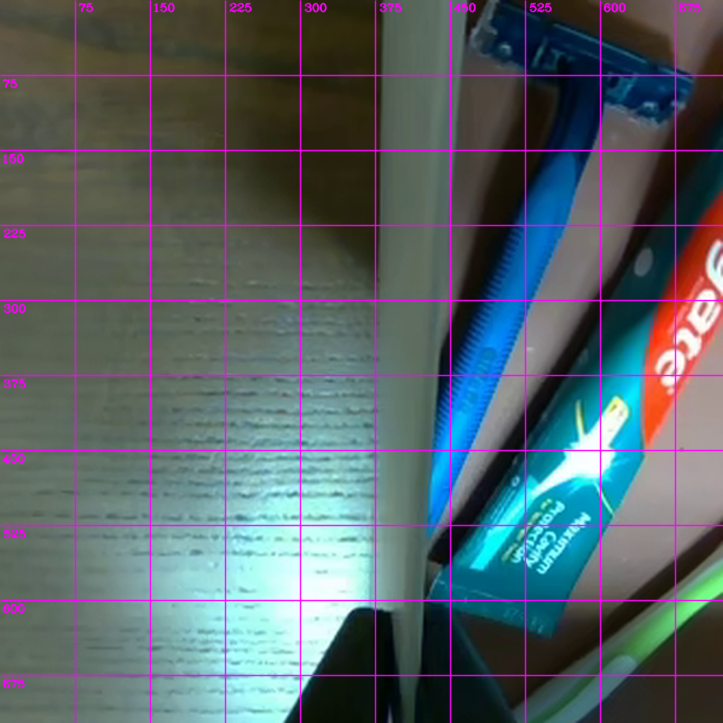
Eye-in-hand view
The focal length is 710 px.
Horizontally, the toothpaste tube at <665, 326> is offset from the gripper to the right.
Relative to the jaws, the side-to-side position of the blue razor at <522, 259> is 2.8 cm right.
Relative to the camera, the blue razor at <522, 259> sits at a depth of 14.3 cm.
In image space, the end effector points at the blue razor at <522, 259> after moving up.
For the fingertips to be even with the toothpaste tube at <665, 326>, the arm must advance 6.4 cm.
